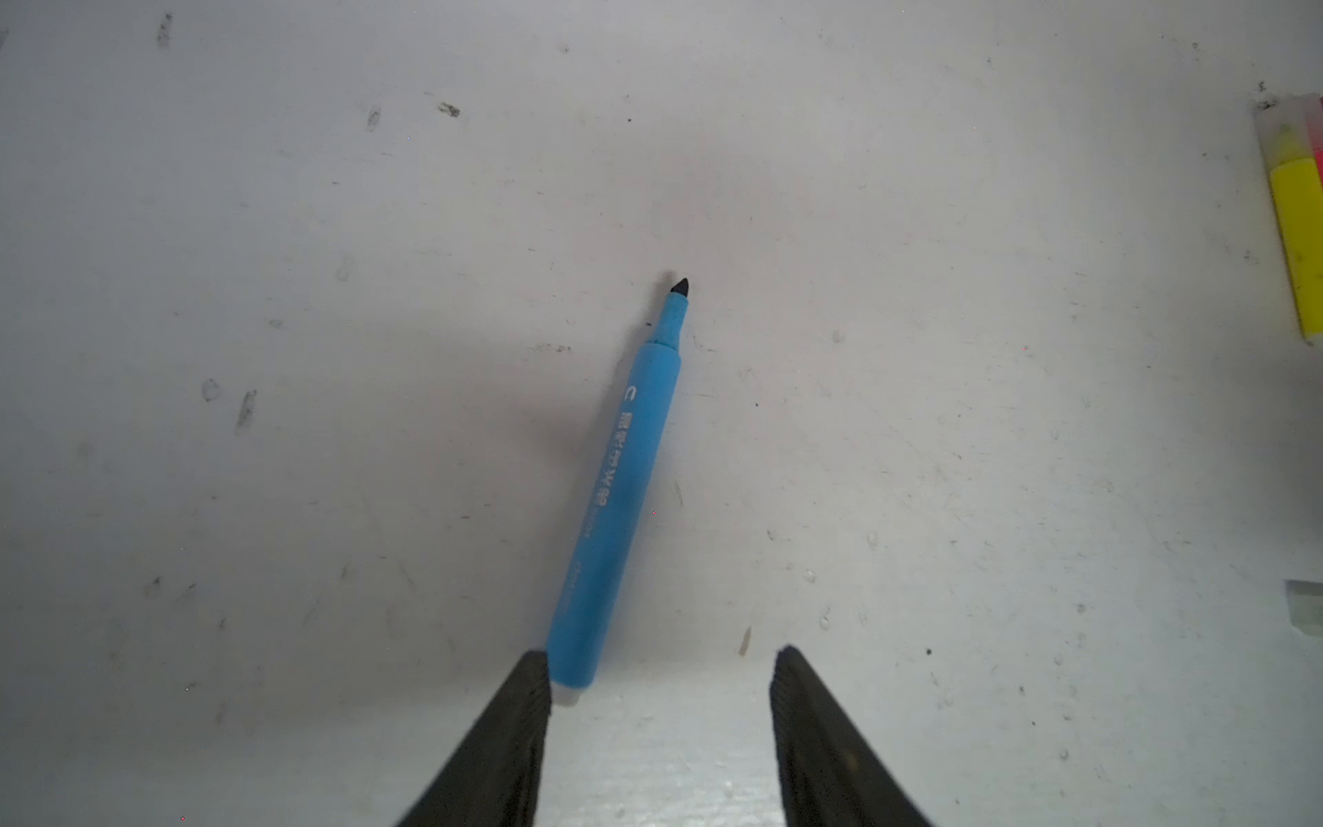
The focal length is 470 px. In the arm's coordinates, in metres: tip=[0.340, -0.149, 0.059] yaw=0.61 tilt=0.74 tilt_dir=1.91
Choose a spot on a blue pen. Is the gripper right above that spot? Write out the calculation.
Blue pen: pixel (590, 590)
Going straight down, the gripper lands at: (616, 625)
Offset right in the picture: about -0.010 m
Offset up in the picture: about 0.010 m
Picture right, in the arm's axes = (cos(yaw), sin(yaw)) = (cos(0.61), sin(0.61)) = (0.820, 0.573)
Picture up, in the arm's axes = (-sin(yaw), cos(yaw)) = (-0.573, 0.820)
Move = offset right * picture right + offset up * picture up = -0.010 * (0.820, 0.573) + 0.010 * (-0.573, 0.820) = (-0.014, 0.002) m
Goal = tip + move = (0.340, -0.149) + (-0.014, 0.002) = (0.326, -0.147) m
Distance to move = sqrt((-0.014)^2 + 0.002^2) = 0.014 m
Lined up (within 0.02 m)? 0.014 < 0.02, so yes
